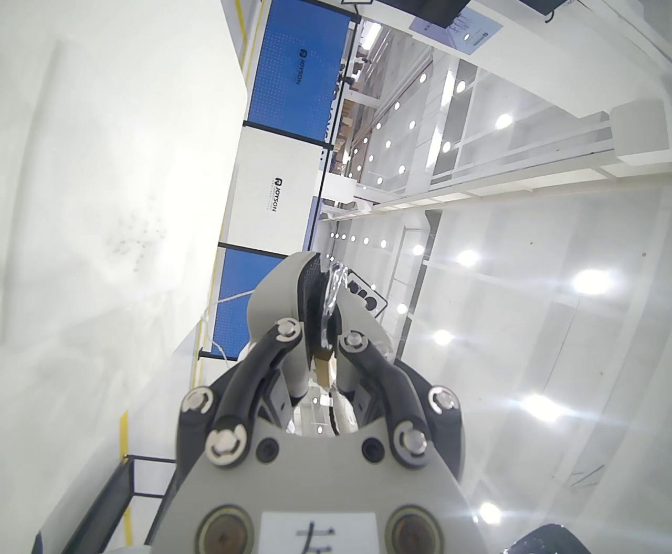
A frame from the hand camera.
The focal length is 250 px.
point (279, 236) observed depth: 3.201 metres
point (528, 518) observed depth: 5.542 metres
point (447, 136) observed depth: 8.449 metres
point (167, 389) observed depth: 2.590 metres
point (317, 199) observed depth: 3.133 metres
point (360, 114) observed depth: 10.915 metres
